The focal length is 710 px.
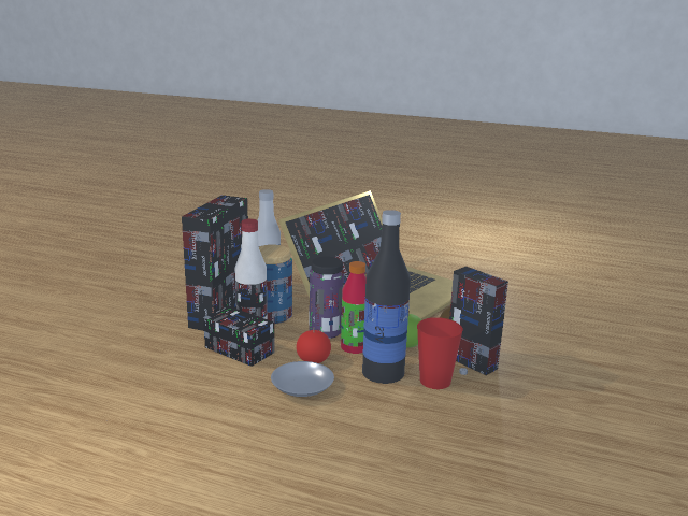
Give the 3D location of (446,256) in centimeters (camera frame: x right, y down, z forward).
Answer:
(26.6, -0.4, 182.5)

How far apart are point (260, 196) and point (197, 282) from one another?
0.251m

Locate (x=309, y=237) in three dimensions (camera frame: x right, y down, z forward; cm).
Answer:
(-7.7, -4.6, 154.8)

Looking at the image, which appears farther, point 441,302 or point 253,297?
point 441,302

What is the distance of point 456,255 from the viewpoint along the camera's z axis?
6.018 ft

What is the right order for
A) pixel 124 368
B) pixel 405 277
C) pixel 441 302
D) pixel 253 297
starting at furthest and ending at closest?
pixel 441 302
pixel 253 297
pixel 124 368
pixel 405 277

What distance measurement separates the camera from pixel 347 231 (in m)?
1.638

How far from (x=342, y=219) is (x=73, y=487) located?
0.866m

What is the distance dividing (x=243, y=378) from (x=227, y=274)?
0.256m

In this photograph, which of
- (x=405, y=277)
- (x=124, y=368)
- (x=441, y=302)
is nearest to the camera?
(x=405, y=277)

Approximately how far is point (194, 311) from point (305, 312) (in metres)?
0.238

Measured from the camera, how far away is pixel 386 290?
46.04 inches

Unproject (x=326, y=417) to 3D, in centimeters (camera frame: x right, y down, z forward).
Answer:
(-2.8, 25.6, 113.2)

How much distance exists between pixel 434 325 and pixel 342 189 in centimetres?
121.4

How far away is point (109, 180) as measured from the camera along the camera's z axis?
243.3 centimetres

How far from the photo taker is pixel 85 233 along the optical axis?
191.6 cm

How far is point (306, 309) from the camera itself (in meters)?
1.508

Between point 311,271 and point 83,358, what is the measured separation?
447 millimetres

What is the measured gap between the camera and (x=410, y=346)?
133.8 centimetres

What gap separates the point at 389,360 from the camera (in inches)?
47.93

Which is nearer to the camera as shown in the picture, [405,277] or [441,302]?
[405,277]

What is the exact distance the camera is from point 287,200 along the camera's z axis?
2.259 metres
